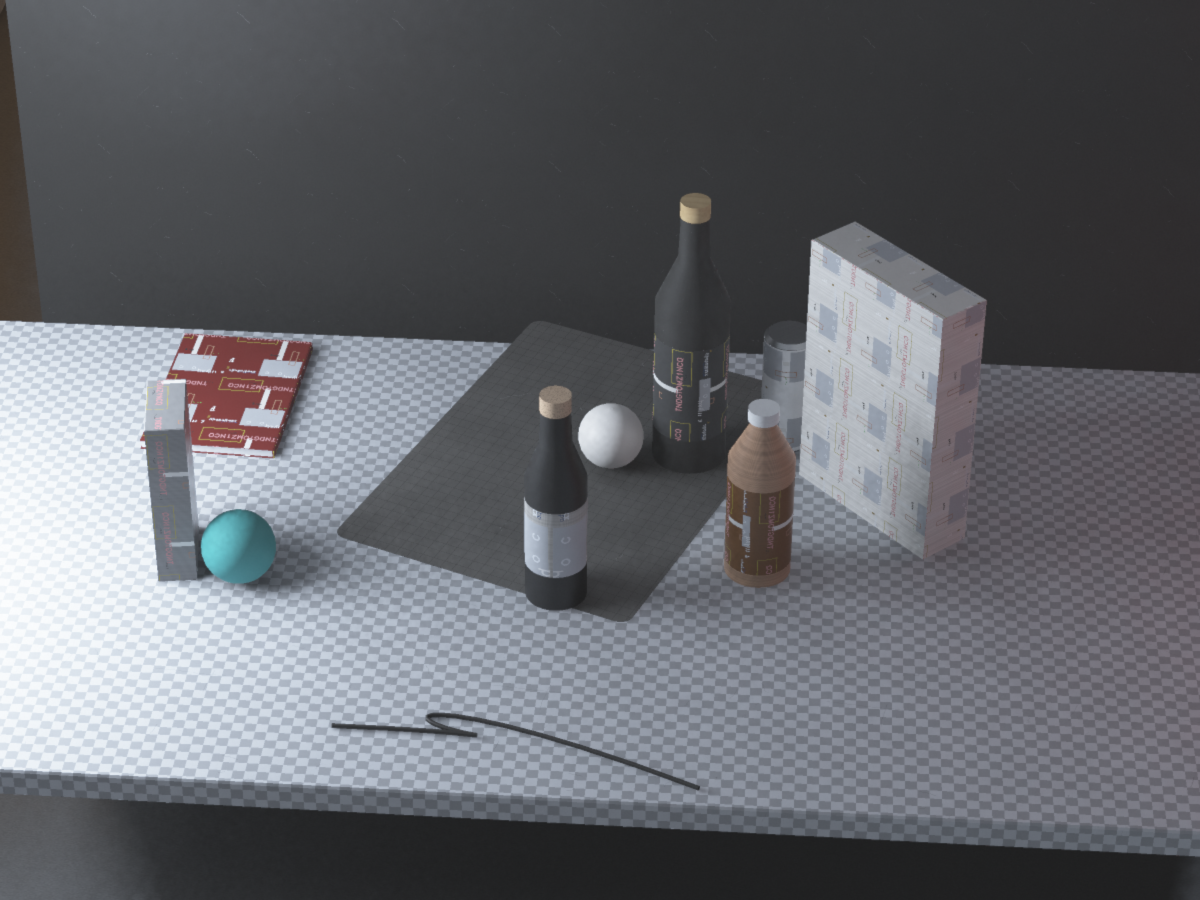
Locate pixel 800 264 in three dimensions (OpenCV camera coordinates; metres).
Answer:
(0.234, -0.217, 3.608)

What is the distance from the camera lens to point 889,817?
273.9 centimetres

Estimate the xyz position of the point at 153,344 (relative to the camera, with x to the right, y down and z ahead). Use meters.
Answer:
(-0.485, -0.115, 3.357)

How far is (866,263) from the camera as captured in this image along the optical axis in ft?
9.734

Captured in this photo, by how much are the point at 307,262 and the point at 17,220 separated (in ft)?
4.533

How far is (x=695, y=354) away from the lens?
3.080 meters

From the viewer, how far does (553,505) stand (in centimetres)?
290.4

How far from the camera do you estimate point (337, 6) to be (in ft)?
11.345

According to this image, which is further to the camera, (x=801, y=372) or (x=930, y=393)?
(x=801, y=372)

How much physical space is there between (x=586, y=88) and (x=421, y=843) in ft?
3.055

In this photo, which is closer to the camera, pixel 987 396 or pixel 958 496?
pixel 958 496

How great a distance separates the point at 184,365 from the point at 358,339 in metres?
0.194

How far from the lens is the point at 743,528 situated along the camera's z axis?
2973 mm

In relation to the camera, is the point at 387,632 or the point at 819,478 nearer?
the point at 387,632

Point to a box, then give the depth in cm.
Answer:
(171,479), 294.2 cm

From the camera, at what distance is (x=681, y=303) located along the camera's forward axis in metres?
3.056

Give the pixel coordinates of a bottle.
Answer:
(760, 501)

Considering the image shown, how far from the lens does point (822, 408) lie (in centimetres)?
309.0

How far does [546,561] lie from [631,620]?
102 mm
